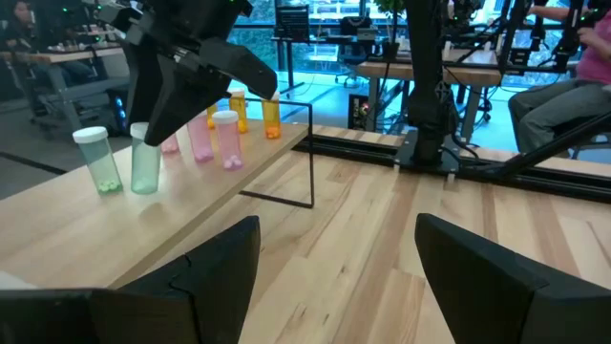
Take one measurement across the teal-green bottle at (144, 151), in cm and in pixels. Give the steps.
Physical span: about 6.6 cm
Opposite edges: (144, 122), (146, 194)
Span in pixels = sqrt((146 - 144)^2 + (194 - 122)^2) = 72 px
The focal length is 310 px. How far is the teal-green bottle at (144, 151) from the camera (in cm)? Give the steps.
Distance = focal length * physical span / span in pixels = 310 * 6.6 / 72 = 28.4 cm
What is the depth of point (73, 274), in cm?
20.8
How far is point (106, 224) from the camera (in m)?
0.258
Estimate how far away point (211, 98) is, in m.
0.255
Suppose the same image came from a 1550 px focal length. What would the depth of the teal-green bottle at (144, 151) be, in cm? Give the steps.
Distance = focal length * physical span / span in pixels = 1550 * 6.6 / 72 = 142.1 cm
